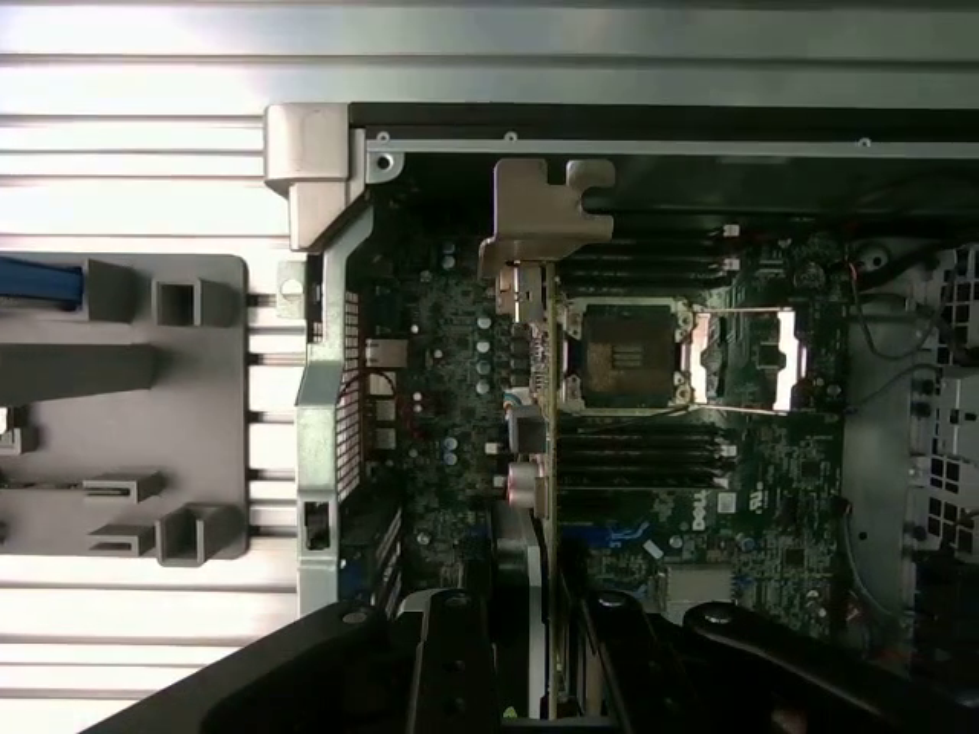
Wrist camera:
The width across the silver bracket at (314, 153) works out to 4.0 centimetres.
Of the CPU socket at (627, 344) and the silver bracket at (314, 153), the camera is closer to the silver bracket.
